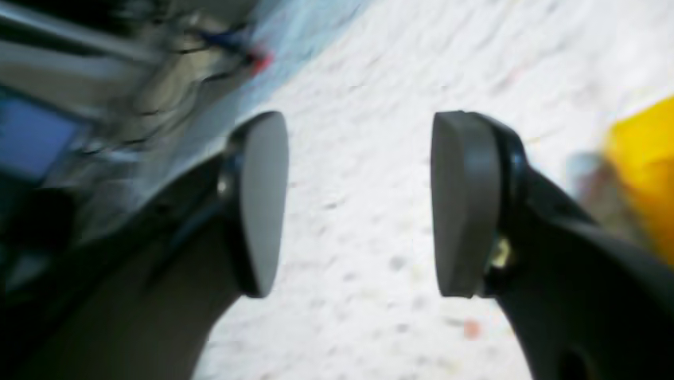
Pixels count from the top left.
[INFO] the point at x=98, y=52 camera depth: 1.213 meters.
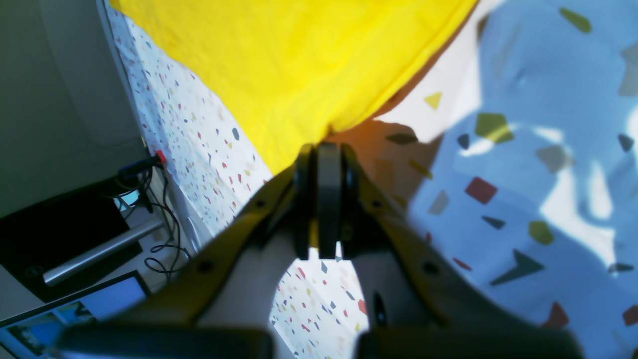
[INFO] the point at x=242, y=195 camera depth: 0.321 meters.
